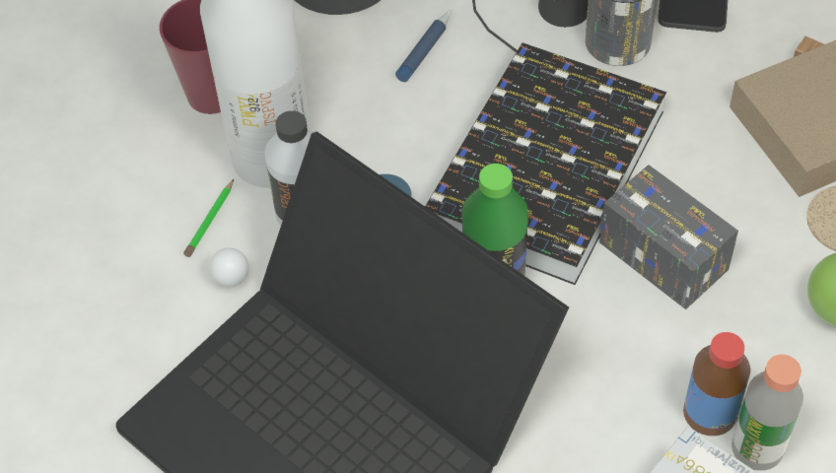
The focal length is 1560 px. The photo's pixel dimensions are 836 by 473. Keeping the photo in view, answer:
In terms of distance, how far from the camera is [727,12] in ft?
5.770

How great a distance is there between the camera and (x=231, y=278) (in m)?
1.549

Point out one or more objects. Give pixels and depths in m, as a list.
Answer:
- marker (422,47): 1.729 m
- bottle (768,414): 1.360 m

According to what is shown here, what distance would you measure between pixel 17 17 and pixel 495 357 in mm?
751

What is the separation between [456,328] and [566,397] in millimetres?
145

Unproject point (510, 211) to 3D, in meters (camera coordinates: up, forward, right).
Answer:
(0.023, 1.433, 0.085)

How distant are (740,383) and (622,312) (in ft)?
0.596

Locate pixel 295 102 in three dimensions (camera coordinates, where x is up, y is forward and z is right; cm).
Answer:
(13.4, 156.0, -12.3)

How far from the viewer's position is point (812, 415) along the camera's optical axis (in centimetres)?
147.5

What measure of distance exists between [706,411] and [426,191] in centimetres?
38.9

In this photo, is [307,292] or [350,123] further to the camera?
[350,123]

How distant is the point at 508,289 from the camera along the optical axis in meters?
1.378

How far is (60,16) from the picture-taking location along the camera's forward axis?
1794 millimetres

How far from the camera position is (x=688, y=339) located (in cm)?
152.6

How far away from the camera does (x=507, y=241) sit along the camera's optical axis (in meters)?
1.449

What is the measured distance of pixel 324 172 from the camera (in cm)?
147.0

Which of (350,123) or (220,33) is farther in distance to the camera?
(350,123)

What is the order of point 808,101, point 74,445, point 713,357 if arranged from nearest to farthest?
point 713,357 < point 74,445 < point 808,101
